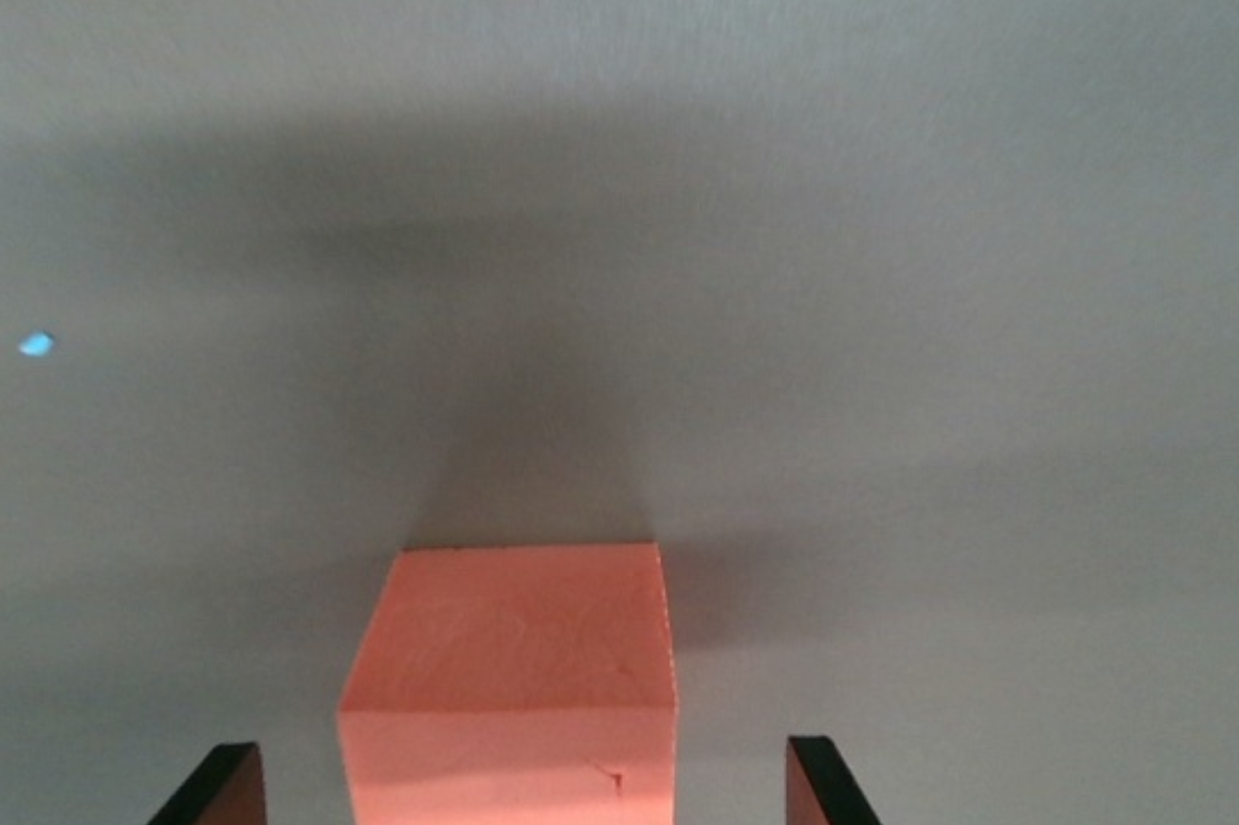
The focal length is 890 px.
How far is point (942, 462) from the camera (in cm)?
20.6
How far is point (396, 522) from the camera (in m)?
0.214
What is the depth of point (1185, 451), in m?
0.203
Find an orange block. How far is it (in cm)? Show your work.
Position in the image: (510, 693)
Opposite edges: (341, 745), (675, 745)
Apparent size = 675 - 341 = 334 px
Real size ≈ 6.2 cm
Depth = focal length · real size / apparent size = 890 · 6.2 / 334 = 16.5 cm
